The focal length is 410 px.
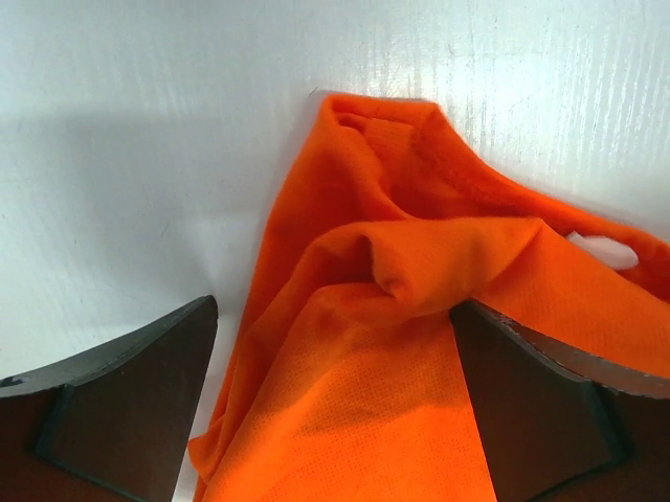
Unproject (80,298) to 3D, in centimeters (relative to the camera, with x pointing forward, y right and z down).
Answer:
(14.7, -9.2, 1.5)

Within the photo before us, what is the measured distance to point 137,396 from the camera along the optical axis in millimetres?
91

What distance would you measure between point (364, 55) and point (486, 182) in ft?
0.174

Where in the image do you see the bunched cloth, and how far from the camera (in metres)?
(419, 315), 0.121 metres

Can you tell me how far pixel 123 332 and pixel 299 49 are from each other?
11.8cm

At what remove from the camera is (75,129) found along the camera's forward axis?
12.2cm

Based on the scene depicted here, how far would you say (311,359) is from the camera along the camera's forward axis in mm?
121

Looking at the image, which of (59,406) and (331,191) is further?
(331,191)

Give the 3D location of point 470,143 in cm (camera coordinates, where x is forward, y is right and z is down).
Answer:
(13.0, 4.3, -3.6)

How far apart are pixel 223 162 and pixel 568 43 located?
109mm

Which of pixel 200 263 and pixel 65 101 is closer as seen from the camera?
pixel 65 101

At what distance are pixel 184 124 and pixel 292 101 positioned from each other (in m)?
0.033

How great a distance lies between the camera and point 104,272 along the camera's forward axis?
143 mm

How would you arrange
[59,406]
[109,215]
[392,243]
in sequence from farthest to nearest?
[109,215]
[392,243]
[59,406]

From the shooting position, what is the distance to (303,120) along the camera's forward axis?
12.4cm

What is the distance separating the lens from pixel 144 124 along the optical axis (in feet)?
0.402

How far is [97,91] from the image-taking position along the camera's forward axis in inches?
4.62

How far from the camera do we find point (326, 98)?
0.391ft
